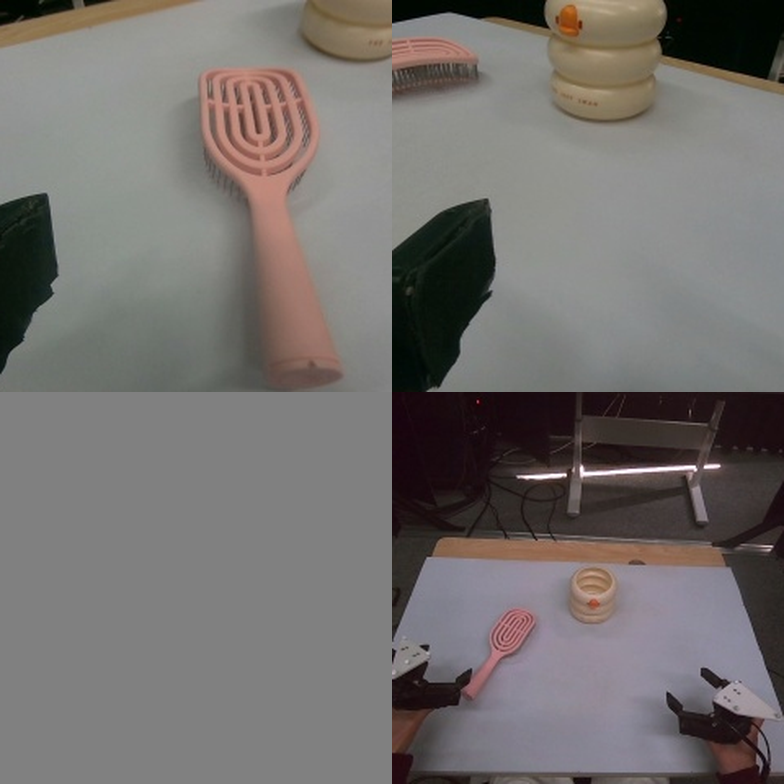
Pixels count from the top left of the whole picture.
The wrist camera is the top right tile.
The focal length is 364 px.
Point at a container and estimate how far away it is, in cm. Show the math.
Pixel: (606, 64)
Opposite edges: (549, 61), (659, 61)
Size in the image = 659 − 549 = 110 px
Physical size ≈ 9.4 cm
Depth = focal length × physical size / size in the image = 364 × 9.4 / 110 = 31.1 cm
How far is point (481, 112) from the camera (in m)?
0.33
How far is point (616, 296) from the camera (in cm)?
18.2
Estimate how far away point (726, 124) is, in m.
0.34
